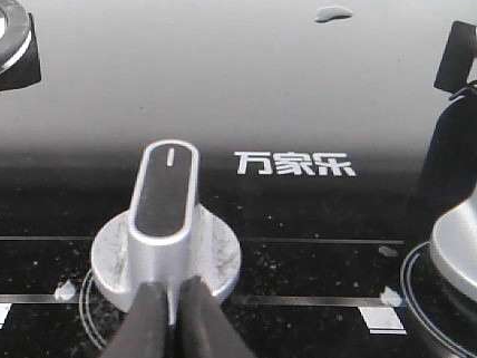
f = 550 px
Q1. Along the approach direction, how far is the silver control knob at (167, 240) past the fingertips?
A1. 0.7 in

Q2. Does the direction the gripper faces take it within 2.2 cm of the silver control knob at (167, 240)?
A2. yep

